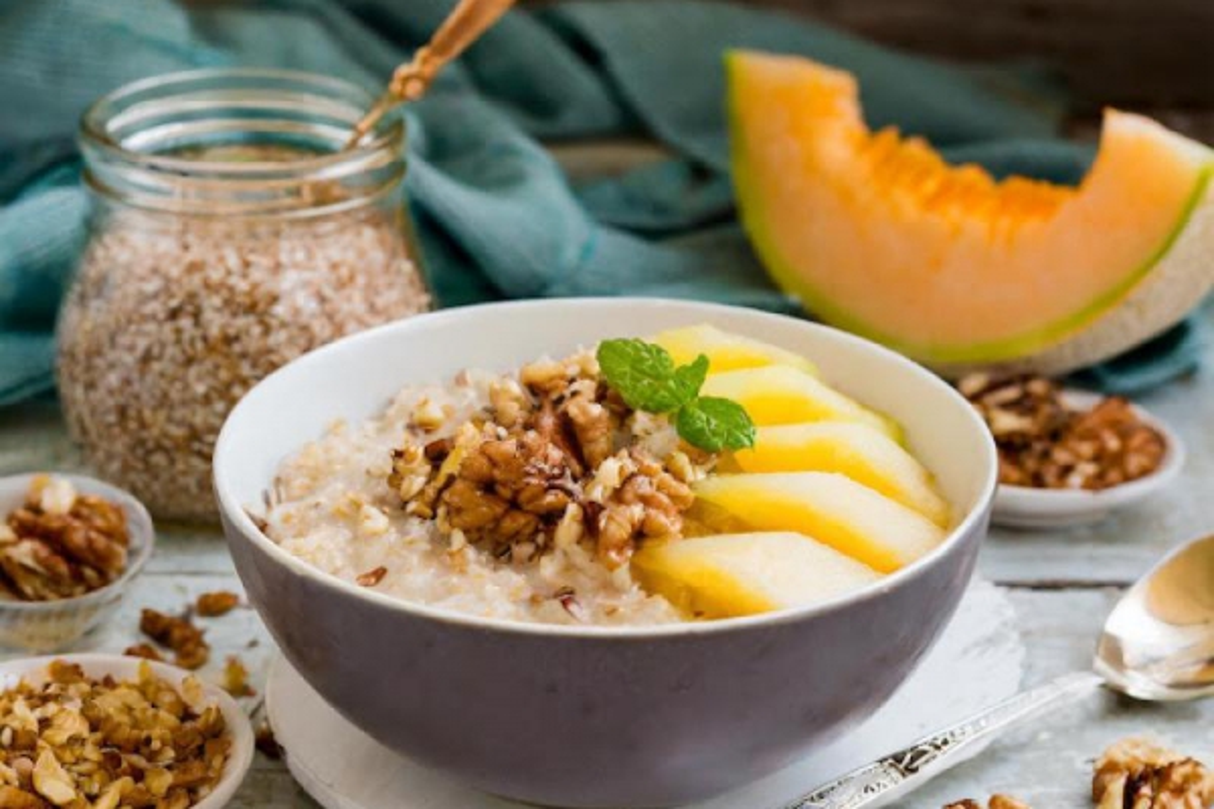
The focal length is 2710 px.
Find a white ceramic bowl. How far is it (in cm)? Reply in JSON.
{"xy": [1081, 500], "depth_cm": 64.6}
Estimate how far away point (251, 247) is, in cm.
63.4
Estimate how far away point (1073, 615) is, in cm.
61.4
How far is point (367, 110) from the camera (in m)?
0.681
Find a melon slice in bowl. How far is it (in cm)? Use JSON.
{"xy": [820, 514], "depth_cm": 51.4}
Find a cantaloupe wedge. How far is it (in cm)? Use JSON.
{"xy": [747, 573], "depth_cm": 49.4}
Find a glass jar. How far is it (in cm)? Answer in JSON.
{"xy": [221, 261], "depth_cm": 63.0}
